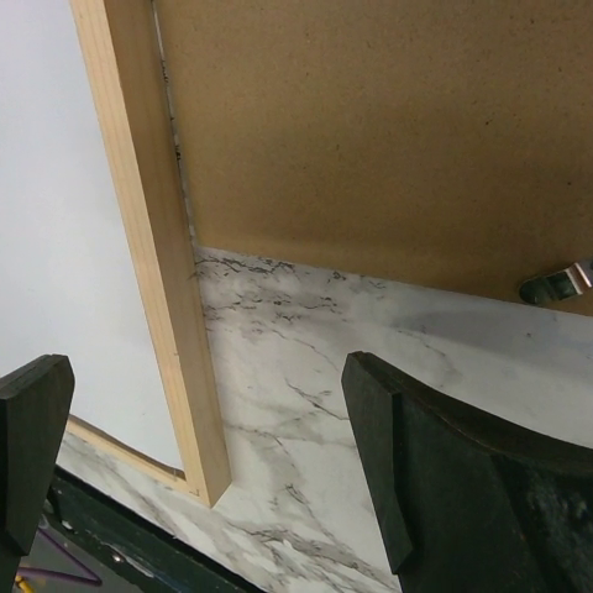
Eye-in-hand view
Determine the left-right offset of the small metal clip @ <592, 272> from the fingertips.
right: 9.6cm
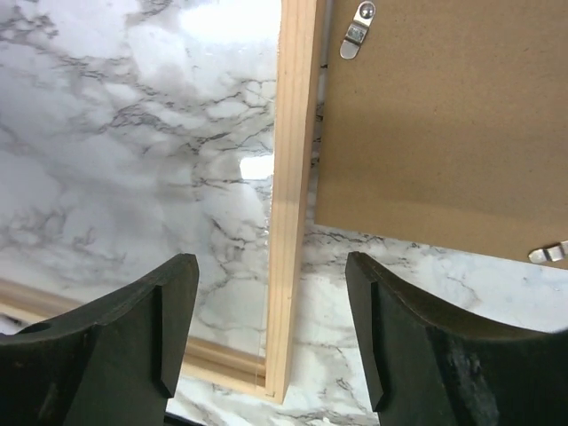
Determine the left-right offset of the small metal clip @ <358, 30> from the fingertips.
right: 3.8cm
